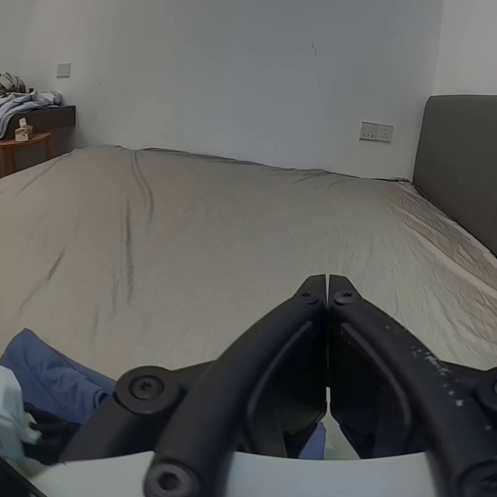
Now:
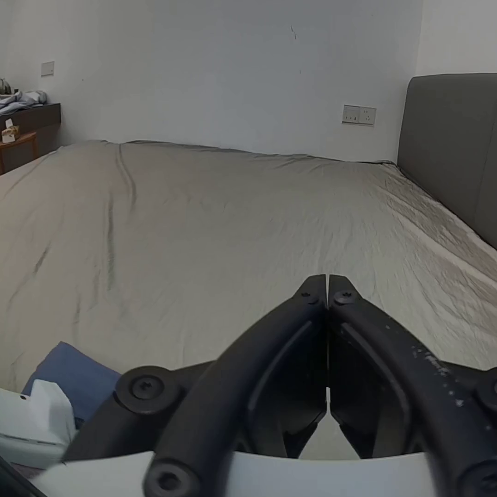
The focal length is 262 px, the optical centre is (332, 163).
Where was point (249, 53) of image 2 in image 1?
[269, 67]
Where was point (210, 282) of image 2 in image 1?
[233, 297]
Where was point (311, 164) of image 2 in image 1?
[328, 180]
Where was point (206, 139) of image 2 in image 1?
[223, 150]
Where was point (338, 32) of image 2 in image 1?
[357, 49]
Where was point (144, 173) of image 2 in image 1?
[160, 182]
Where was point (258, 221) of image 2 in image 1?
[279, 236]
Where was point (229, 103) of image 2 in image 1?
[247, 116]
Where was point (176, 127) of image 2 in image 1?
[192, 137]
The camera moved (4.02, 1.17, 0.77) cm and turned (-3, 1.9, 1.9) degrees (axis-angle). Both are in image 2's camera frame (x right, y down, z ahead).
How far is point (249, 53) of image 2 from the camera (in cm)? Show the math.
Same point in image 1: (269, 67)
Lens distortion: too large to triangulate
Estimated depth: about 123.5 cm
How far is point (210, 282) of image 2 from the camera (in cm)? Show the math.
Same point in image 1: (233, 297)
Lens distortion: too large to triangulate
Estimated depth: about 44.2 cm
